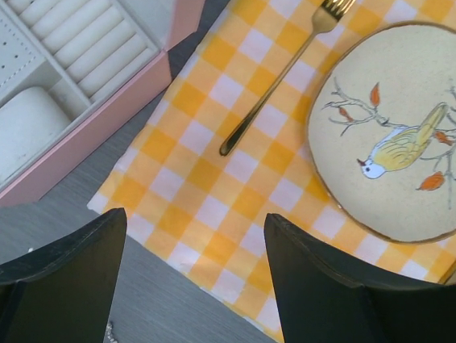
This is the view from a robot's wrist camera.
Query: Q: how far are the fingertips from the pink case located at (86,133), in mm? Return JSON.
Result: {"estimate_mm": 133}
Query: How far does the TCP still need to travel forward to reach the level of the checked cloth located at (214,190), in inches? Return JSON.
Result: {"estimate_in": 4.1}
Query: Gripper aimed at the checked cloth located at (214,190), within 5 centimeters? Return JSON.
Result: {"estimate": false}
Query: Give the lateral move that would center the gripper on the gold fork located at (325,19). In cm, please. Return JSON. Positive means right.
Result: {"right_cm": 12.0}
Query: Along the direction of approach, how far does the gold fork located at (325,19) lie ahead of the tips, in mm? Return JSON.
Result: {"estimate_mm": 223}
